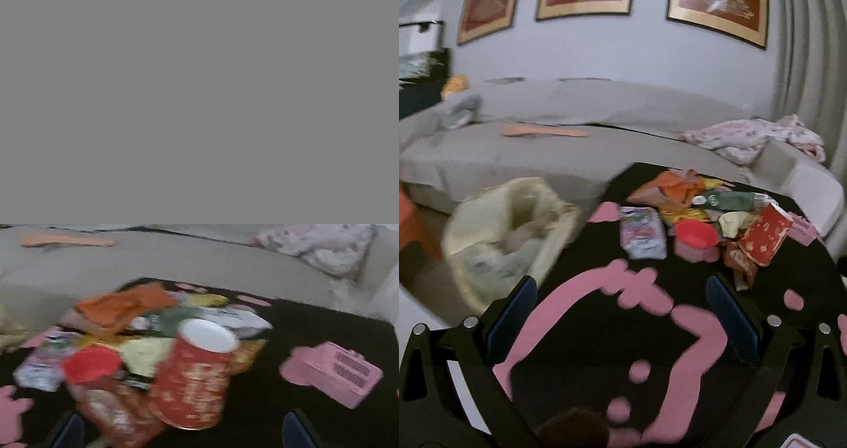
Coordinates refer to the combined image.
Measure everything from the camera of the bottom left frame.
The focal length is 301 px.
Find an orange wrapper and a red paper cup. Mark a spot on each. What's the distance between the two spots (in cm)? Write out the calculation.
Orange wrapper: at (124, 307), depth ~ 39.9 cm
Red paper cup: at (194, 379), depth ~ 24.8 cm
Difference in the image plane ~ 11.6 cm
Depth difference = 39.9 - 24.8 = 15.1 cm
Distance = sqrt(difference in the image plane**2 + depth difference**2) = sqrt(11.6**2 + 15.1**2) = 19.0 cm
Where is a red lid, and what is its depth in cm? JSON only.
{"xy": [91, 365], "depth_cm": 32.0}
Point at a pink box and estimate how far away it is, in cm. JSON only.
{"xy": [342, 375], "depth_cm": 31.2}
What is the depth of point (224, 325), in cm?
28.4
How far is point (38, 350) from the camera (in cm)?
38.5
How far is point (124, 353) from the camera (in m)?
0.319
